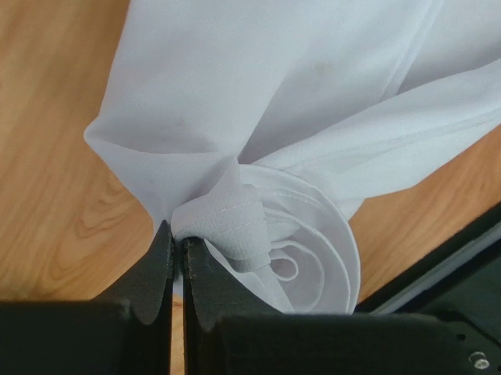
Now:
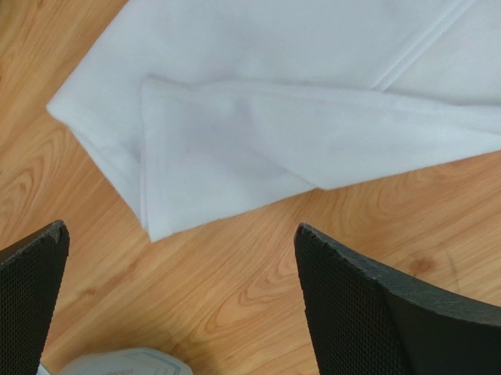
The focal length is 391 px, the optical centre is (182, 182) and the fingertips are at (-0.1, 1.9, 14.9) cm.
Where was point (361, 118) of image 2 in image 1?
out of view
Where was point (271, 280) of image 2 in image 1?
[105, 200]
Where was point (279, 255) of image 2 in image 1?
[104, 165]
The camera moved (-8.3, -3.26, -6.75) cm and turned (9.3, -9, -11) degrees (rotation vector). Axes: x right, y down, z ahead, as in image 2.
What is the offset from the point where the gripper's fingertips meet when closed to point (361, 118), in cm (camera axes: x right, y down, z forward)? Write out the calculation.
Match in image 1: out of view, so can't triangulate
Estimated depth ≈ 25.4 cm
Right of the camera = (x - centre x) * depth / focal length = (361 - 182) * 25.4 / 391 = 11.6 cm
Down from the camera = (y - centre y) * depth / focal length = (118 - 182) * 25.4 / 391 = -4.2 cm
Offset = (right, down, depth) - fingertips = (11.6, -4.2, 25.4) - (-0.1, 1.9, 14.9) = (11.7, -6.1, 10.5) cm
Is that point where the fingertips would close? no
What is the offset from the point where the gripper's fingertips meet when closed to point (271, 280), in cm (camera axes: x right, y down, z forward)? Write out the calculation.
Match in image 1: (105, 200)
Lens distortion: small
Corrected for the turn = (105, 200) rotated by (-9.3, 9, 11) degrees = (158, 254)
Disparity in x = 158 - 271 = -113 px
Pixels from centre = 158 - 182 = -24 px
Depth = (focal length * move right - pixels from centre * move ahead) / disparity = (391 * (-8.3) - (-24) * (-6.75)) / (-113) = (-3245.3 - 162) / (-113) = -3407.3 / (-113) = 30.2 cm
Right of the camera = (x - centre x) * depth / focal length = (271 - 182) * 30.2 / 391 = 6.9 cm
Down from the camera = (y - centre y) * depth / focal length = (280 - 182) * 30.2 / 391 = 7.6 cm
Offset = (right, down, depth) - fingertips = (6.9, 7.6, 30.2) - (-0.1, 1.9, 14.9) = (7.0, 5.7, 15.3) cm
Is that point where the fingertips would close? no
